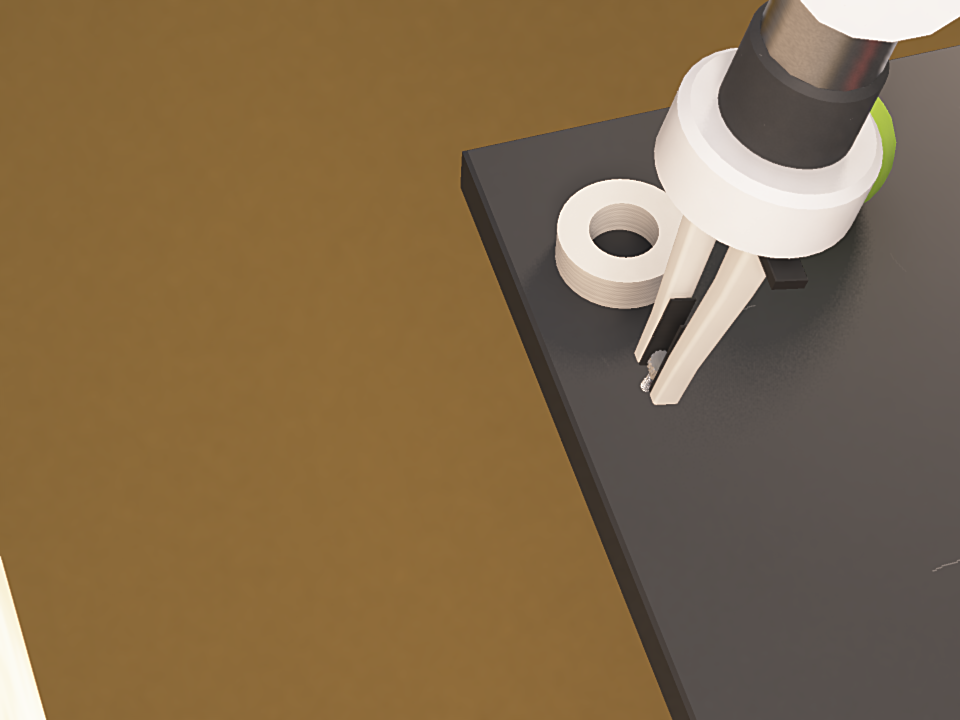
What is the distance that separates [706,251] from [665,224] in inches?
6.89

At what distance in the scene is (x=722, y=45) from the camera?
9.323ft

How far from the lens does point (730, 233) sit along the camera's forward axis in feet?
4.495

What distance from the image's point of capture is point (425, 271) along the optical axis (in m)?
2.693

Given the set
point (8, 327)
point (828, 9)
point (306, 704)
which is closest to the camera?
point (828, 9)

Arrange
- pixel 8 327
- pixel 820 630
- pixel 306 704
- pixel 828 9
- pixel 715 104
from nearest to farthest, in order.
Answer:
1. pixel 828 9
2. pixel 715 104
3. pixel 820 630
4. pixel 306 704
5. pixel 8 327

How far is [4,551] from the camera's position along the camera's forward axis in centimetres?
252.6

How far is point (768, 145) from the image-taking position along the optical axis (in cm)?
135.3

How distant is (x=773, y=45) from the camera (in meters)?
1.331

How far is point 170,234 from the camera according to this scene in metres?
2.705

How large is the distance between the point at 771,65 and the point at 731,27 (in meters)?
1.531

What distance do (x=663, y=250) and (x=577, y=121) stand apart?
1.176 meters

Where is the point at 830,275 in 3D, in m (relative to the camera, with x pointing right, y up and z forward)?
(0.160, 0.039, 1.639)

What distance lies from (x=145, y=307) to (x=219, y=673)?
0.325m

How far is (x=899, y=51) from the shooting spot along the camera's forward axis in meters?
2.845

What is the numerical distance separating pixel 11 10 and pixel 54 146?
0.147 meters

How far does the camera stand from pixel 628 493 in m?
1.562

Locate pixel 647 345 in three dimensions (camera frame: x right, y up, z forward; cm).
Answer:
(7.0, 0.6, 149.0)

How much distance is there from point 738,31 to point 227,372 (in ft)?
1.720

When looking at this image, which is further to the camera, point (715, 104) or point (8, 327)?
point (8, 327)

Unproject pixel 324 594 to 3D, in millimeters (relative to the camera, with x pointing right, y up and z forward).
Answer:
(-109, -164, 2514)

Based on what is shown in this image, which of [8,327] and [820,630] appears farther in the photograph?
[8,327]

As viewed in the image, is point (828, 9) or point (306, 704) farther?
point (306, 704)
